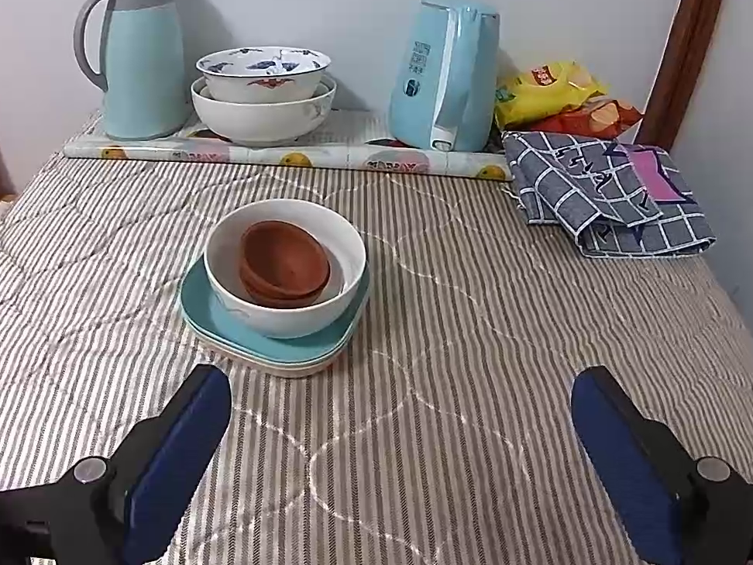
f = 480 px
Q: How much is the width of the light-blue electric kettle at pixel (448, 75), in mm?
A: 130 mm.
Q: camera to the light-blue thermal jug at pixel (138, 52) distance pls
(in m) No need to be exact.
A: 0.51 m.
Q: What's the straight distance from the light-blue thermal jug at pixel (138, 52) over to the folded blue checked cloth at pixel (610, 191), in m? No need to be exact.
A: 0.63 m.
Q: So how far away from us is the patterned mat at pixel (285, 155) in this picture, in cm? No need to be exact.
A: 56 cm.
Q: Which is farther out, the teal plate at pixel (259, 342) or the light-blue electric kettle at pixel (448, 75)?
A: The light-blue electric kettle.
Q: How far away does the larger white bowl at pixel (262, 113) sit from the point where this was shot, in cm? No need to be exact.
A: 53 cm.
